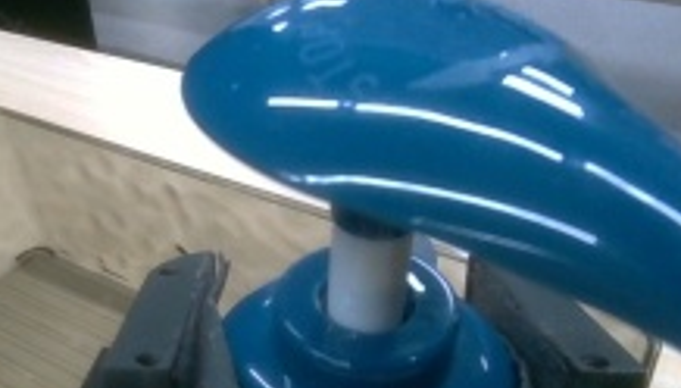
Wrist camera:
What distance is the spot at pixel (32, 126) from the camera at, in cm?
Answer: 26.5
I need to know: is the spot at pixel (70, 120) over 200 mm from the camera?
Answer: yes
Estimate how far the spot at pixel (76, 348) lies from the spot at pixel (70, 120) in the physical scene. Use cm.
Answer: 19.6
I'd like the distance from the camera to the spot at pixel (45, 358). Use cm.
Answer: 26.0
